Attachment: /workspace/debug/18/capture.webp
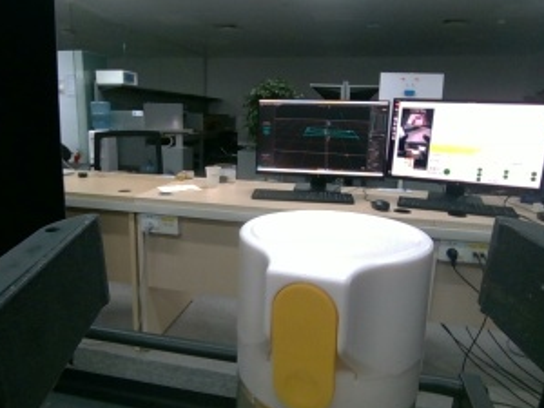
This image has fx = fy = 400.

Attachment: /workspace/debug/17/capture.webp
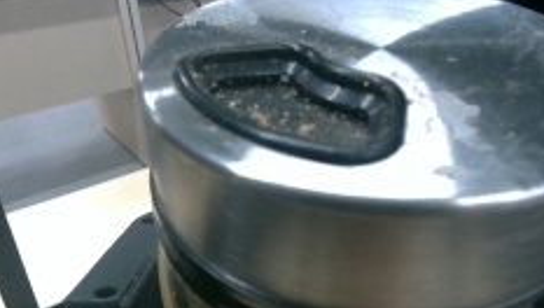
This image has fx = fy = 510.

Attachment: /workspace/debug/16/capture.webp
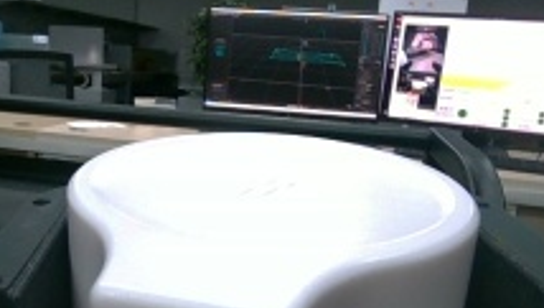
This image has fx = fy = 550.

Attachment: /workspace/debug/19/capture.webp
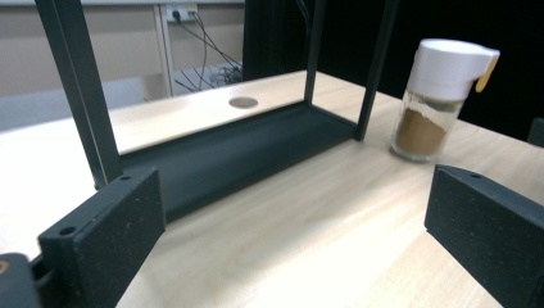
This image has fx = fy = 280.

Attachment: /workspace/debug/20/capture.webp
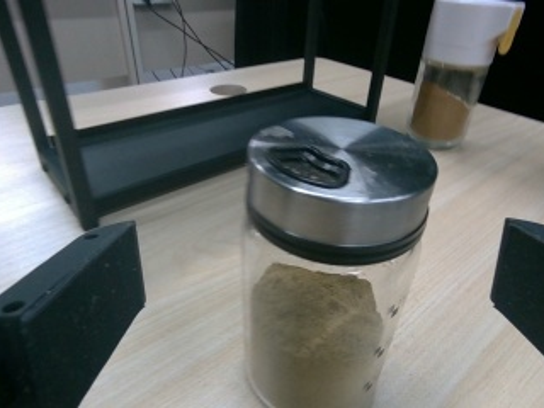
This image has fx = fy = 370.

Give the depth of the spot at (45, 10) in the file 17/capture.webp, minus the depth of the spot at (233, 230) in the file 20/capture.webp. 1.13m
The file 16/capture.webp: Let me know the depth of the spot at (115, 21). 6.15m
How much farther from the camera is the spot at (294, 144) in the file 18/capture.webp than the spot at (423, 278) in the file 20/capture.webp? 1.64m
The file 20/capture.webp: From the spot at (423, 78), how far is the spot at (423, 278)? 0.23m
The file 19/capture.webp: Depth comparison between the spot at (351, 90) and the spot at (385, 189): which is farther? The spot at (351, 90)
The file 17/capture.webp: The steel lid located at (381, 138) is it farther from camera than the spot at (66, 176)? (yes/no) No
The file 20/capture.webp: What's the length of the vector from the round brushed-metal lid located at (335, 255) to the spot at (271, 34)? 1.50m
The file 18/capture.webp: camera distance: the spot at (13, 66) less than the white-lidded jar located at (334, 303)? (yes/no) No
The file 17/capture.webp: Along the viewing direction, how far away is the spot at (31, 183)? 1.80m
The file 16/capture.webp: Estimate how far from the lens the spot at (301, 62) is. 1.92m
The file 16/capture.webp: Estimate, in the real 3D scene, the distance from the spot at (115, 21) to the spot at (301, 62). 4.77m
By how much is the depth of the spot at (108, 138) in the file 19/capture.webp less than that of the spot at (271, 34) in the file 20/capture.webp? 1.27m
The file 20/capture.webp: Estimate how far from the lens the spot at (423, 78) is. 0.36m
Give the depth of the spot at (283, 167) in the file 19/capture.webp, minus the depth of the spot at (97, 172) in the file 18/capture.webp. -1.84m
